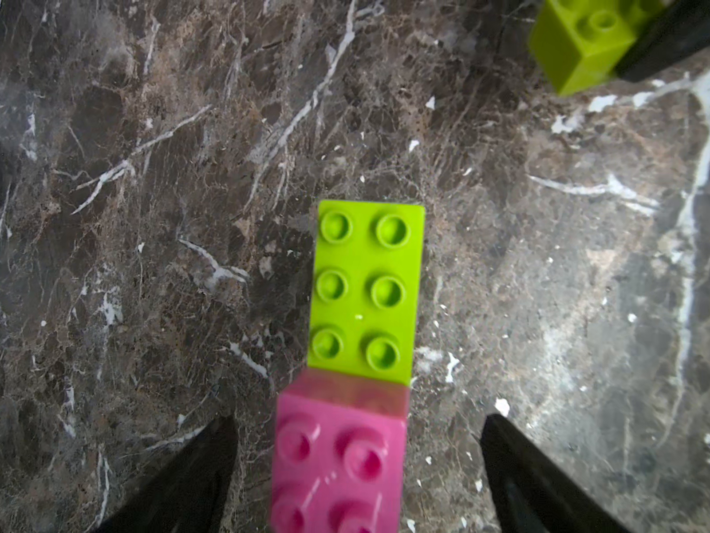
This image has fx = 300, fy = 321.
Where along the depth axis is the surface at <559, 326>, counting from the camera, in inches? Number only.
7.4
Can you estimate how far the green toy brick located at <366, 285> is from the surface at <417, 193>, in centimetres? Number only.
13.6
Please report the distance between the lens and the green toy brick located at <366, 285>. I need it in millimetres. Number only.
86
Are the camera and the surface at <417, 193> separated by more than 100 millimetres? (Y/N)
Y
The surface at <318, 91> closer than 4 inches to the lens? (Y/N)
N
